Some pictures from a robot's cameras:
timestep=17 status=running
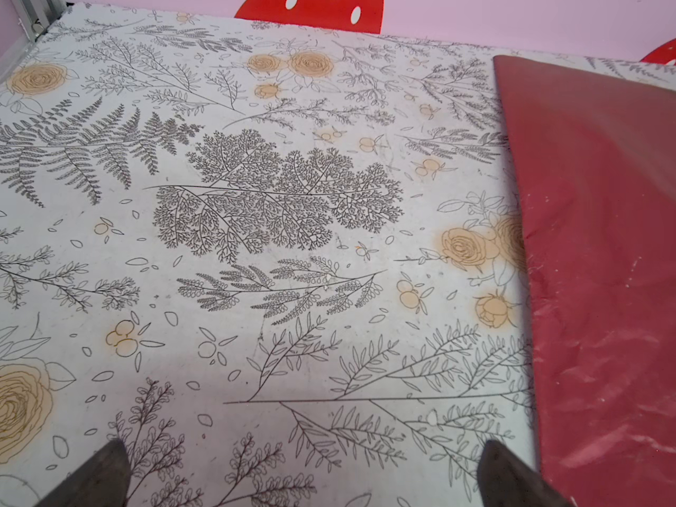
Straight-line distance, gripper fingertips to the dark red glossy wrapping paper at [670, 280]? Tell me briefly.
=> Approximately 237 millimetres.
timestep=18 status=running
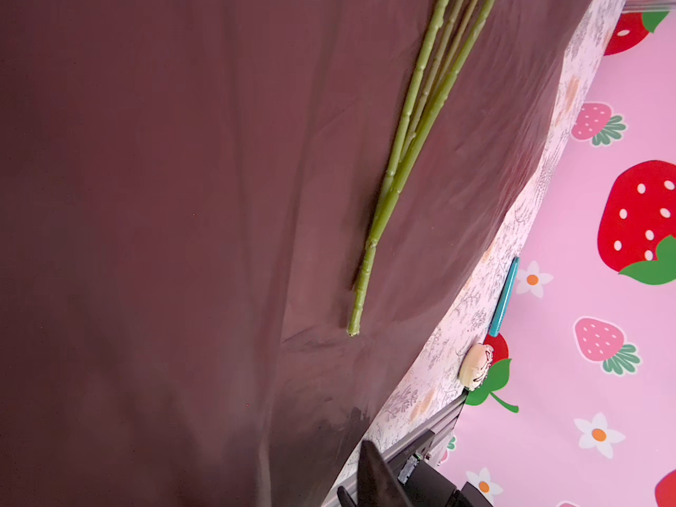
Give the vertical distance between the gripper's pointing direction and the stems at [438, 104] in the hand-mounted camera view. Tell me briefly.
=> Offset is 69 millimetres up.
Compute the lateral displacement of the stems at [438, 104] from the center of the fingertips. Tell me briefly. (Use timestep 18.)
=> Maybe 76 millimetres to the right.
